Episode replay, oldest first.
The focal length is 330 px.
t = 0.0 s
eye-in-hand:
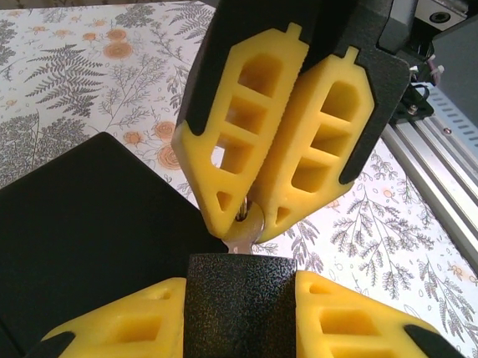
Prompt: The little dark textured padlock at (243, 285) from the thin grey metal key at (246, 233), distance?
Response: 2.0 cm

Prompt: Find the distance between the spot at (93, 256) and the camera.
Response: 10.9 cm

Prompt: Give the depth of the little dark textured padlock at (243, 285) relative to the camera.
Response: 8.7 cm

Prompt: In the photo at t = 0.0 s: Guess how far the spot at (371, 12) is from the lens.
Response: 8.8 cm

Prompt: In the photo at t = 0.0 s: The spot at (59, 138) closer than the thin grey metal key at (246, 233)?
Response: No

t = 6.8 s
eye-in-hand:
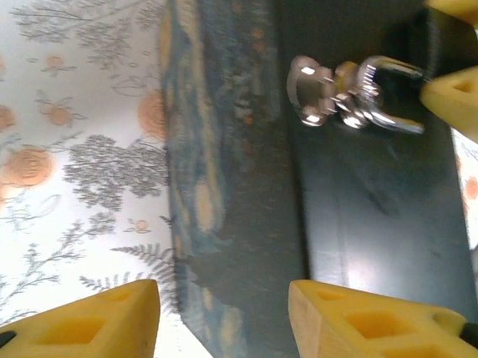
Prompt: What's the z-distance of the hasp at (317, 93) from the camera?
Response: 10.5 cm

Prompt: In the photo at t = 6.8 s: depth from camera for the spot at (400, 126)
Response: 11.8 cm

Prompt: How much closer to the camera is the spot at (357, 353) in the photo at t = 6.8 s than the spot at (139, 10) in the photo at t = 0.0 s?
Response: 47.4 cm

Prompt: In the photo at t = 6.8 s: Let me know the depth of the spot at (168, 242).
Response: 26.0 cm

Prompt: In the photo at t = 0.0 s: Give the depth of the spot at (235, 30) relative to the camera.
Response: 8.3 cm

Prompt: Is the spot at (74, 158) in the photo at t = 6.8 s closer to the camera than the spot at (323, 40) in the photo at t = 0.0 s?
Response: No

